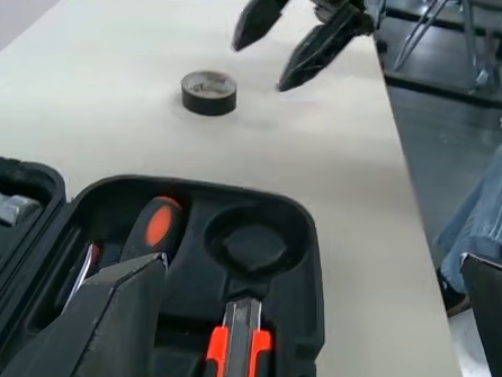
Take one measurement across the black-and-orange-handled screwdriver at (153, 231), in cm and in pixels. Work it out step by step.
True size: about 2.6 cm
Edge pixels: (134, 225), (179, 240)
Size in the image = sqrt((179 - 134)^2 + (240 - 225)^2) = 47 px
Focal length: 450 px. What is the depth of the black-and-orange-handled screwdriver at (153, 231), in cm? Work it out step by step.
Distance from the camera = focal length * true size / size in the image = 450 * 2.6 / 47 = 24.9 cm
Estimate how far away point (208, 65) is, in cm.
44.2
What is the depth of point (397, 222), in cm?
30.7
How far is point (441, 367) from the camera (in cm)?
22.8
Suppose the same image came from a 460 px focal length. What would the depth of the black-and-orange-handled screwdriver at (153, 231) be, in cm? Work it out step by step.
Distance from the camera = focal length * true size / size in the image = 460 * 2.6 / 47 = 25.4 cm
